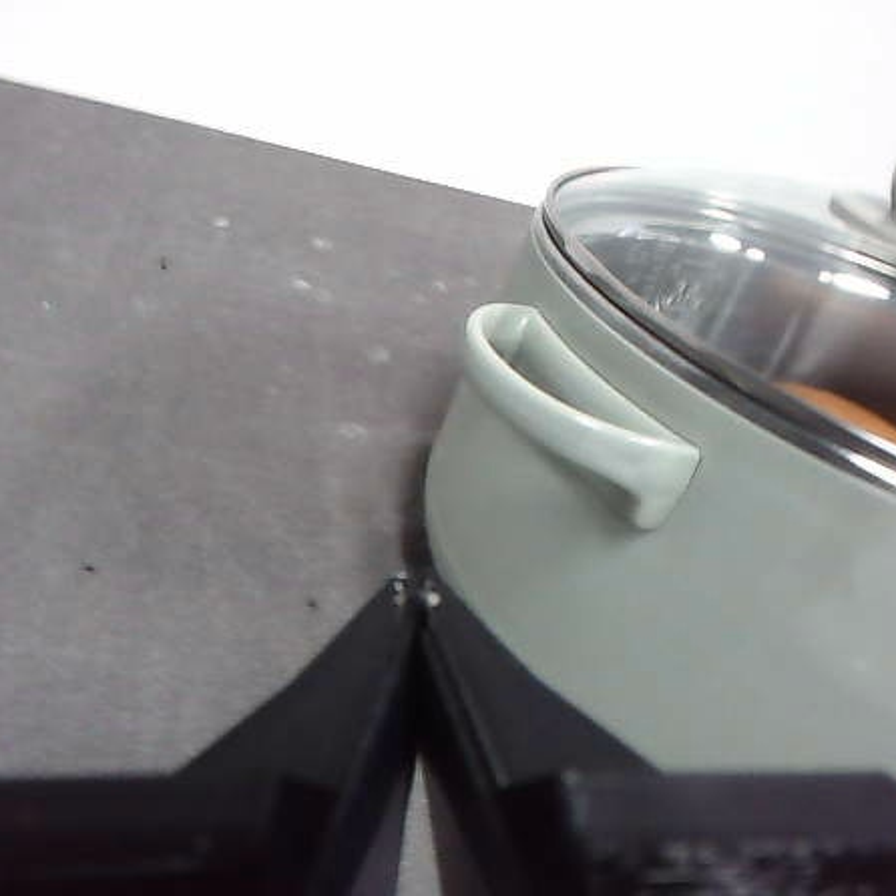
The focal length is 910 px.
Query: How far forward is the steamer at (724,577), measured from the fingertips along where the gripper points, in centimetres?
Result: ~7.5 centimetres
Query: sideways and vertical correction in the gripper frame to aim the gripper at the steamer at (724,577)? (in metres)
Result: right: 0.074 metres, down: 0.041 metres
